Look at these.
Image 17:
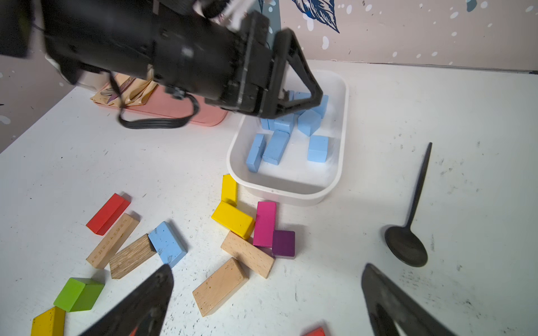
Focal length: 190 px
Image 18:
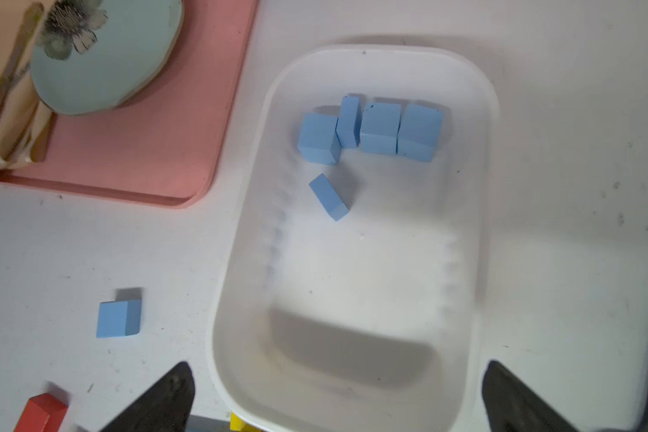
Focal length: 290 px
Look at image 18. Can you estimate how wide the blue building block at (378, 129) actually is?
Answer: A grasp on the blue building block at (378, 129) requires a jaw opening of about 30 mm.
